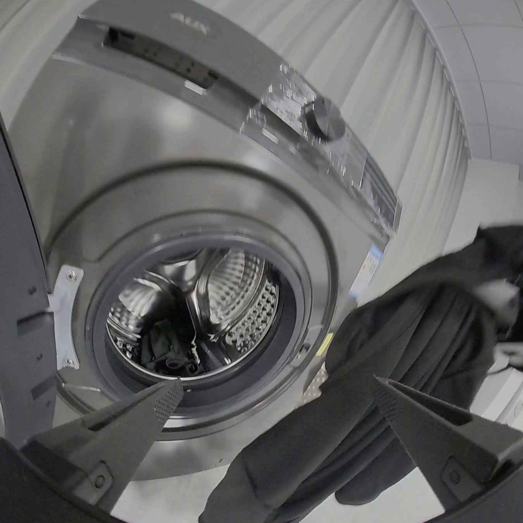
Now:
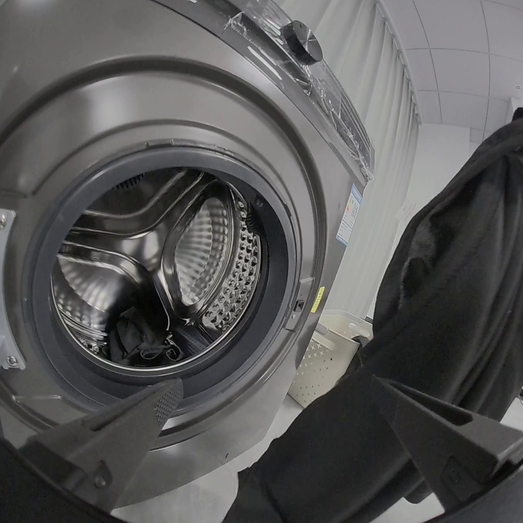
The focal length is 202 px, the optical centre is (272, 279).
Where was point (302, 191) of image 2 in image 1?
[316, 257]
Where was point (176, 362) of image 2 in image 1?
[194, 375]
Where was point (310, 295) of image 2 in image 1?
[318, 340]
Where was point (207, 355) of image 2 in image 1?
[221, 374]
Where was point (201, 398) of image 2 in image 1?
[206, 409]
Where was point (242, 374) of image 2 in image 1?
[245, 396]
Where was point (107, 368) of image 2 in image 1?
[136, 372]
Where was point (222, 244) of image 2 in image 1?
[251, 279]
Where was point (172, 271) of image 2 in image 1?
[204, 291]
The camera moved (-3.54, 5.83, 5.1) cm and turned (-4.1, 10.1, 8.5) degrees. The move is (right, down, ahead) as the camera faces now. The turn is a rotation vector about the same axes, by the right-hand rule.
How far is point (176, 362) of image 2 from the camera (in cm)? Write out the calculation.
Same point in image 1: (194, 375)
Lens distortion: too large to triangulate
Depth by eye ≈ 30.5 cm
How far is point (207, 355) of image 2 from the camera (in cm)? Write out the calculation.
Same point in image 1: (221, 374)
Lens distortion: too large to triangulate
Depth by eye ≈ 33.2 cm
